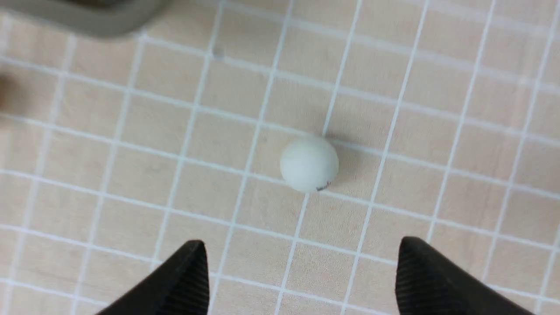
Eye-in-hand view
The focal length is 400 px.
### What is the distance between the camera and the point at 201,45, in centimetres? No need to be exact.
That's 29 centimetres.

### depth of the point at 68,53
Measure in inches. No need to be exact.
The camera is 11 inches from the point at 68,53.

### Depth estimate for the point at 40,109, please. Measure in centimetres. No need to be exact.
Looks like 28 centimetres.

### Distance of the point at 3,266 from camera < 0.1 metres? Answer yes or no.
no

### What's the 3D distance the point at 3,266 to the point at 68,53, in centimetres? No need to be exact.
Best guess: 16 centimetres.

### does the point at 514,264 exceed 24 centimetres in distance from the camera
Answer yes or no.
yes

